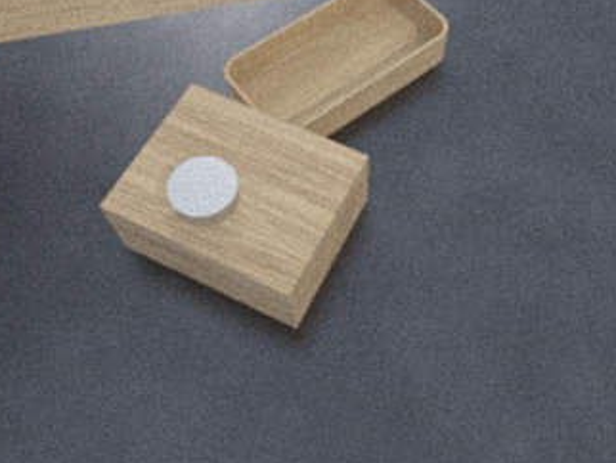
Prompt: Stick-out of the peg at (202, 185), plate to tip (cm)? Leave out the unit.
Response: 1.7

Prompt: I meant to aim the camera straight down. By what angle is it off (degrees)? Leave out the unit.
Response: 26

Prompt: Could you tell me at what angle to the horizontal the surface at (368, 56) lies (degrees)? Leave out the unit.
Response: 0

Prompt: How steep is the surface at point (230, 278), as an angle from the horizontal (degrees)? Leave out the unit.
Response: 89

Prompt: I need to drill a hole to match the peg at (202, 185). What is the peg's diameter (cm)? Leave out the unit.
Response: 5.3

